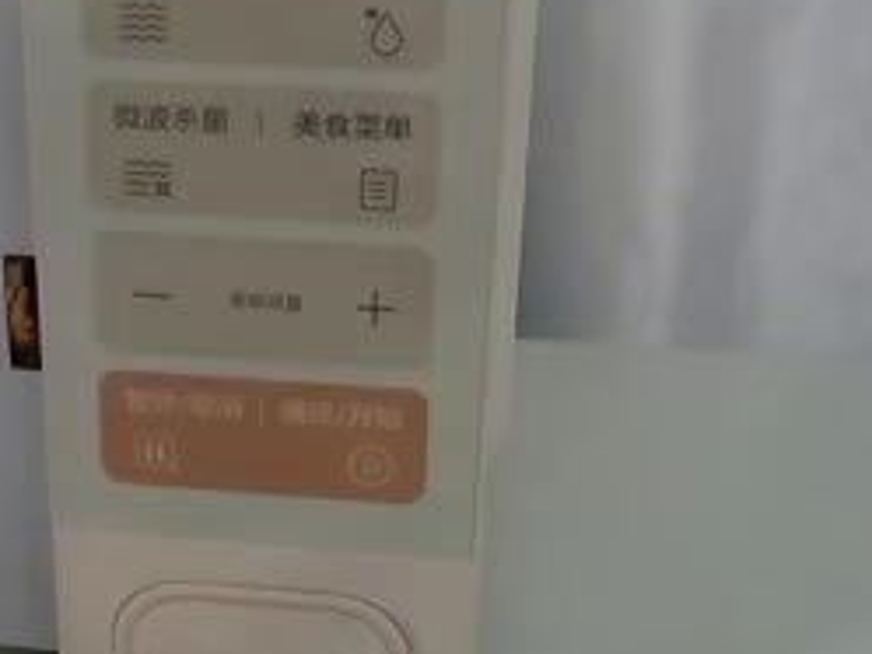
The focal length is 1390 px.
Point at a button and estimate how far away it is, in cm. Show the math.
Location: (225, 299)
Opposite edges: (98, 290), (427, 308)
Span in the image = √((427 - 98)² + (308 - 290)²) = 329 px
Real span ≈ 5.8 cm
Depth = focal length · real span / span in the image = 1390 · 5.8 / 329 = 24.5 cm
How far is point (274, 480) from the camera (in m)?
0.254
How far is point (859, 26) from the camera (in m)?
0.535
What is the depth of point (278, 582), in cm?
26.2
